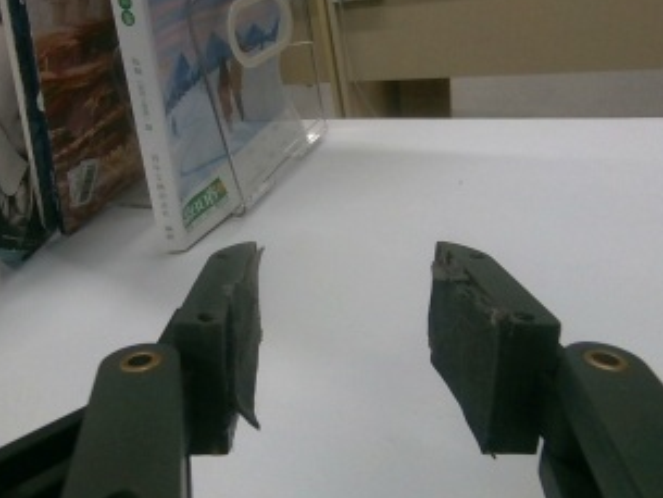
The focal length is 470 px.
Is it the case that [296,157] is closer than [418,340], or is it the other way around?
[418,340]

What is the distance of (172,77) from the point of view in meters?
0.255

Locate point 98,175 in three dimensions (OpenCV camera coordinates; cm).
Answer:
(-18.3, -5.8, 36.0)

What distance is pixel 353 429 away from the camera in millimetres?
187

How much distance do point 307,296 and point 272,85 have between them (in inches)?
7.03

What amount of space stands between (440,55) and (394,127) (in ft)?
4.053

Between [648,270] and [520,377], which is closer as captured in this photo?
[520,377]

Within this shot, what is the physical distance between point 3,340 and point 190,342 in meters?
0.260

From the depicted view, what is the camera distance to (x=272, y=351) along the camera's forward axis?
227 millimetres

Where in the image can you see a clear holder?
(279,151)

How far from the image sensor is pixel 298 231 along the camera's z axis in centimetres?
31.1

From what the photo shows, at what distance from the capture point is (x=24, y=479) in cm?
6.0

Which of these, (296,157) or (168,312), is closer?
(168,312)

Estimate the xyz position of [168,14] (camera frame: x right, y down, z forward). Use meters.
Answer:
(-0.085, -0.123, 0.241)

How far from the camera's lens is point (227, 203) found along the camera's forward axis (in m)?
0.335

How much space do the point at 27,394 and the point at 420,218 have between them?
240 millimetres

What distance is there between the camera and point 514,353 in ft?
0.243

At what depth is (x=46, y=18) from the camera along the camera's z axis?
251 mm
